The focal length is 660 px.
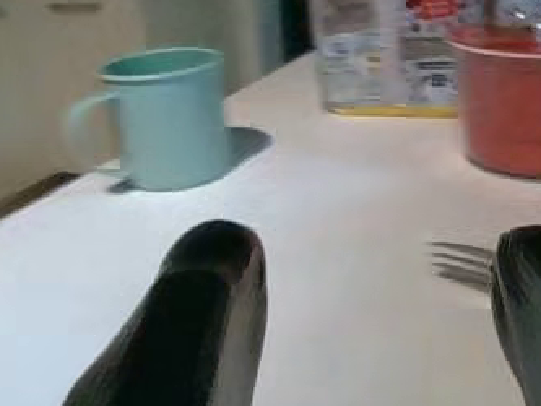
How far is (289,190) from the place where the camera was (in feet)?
1.373

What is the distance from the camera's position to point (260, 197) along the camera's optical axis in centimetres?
41.3

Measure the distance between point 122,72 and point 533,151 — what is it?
10.60 inches

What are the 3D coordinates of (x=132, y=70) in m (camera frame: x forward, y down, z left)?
(0.453, -0.089, 0.092)

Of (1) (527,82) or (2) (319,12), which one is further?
(2) (319,12)

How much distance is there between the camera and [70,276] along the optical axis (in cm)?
34.8

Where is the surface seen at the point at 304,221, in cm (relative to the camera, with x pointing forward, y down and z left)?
(37.5, 1.0, -2.0)

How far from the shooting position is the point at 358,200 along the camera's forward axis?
15.44 inches

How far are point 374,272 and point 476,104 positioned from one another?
0.146 metres

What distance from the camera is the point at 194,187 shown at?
438 mm

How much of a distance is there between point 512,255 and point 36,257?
0.324 metres

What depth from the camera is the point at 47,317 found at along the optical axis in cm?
31.5

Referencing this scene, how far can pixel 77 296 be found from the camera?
1.083 feet

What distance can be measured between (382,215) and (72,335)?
0.572ft

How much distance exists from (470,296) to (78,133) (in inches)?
10.14

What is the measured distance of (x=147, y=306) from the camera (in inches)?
3.03

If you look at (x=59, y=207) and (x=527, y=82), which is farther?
(x=59, y=207)

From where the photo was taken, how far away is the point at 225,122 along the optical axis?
44.1cm

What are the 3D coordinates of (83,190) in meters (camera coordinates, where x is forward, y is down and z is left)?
(0.456, -0.008, 0.124)
